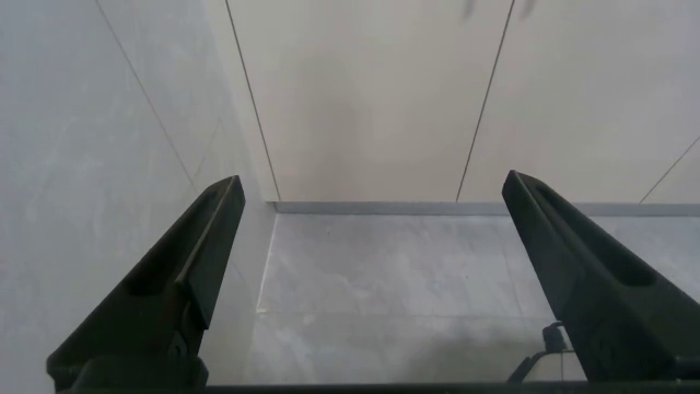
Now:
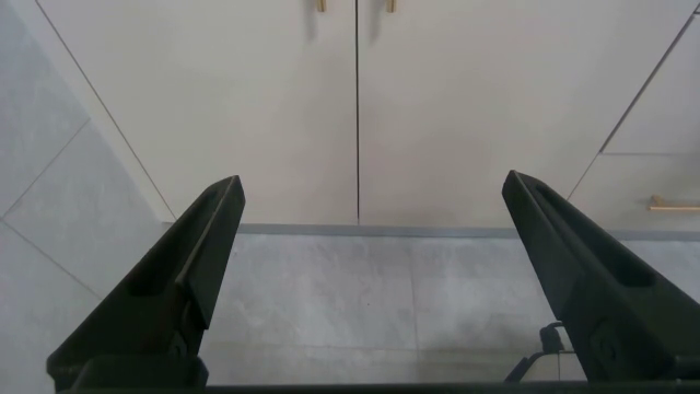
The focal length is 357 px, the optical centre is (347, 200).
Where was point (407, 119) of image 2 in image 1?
[532, 96]
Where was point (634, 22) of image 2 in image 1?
out of view
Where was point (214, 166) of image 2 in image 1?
[336, 143]
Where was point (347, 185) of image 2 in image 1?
[456, 162]
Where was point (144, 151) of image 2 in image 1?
[274, 127]
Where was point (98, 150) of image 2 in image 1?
[235, 124]
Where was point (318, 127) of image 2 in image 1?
[448, 103]
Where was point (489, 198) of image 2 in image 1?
[585, 175]
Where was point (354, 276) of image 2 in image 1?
[448, 252]
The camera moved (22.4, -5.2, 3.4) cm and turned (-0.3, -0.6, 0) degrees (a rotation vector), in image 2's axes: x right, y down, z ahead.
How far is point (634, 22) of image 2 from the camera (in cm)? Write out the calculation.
Match in image 1: out of view, so can't triangulate
Depth by eye ~ 43.5 cm
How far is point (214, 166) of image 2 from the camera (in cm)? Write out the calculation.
Match in image 1: (336, 143)
Lens distortion: small
Corrected for the turn = (336, 143) rotated by (0.3, 0.6, 0) degrees = (340, 141)
Shift in x = 340 - 214 = 126 px
Pixels from centre = 340 - 347 = -7 px
Depth = (focal length * move right - pixels from centre * move ahead) / shift = (357 * 22.4 - (-7) * 3.4) / 126 = (7996.8 - (-23.8)) / 126 = 8020.6 / 126 = 63.7 cm
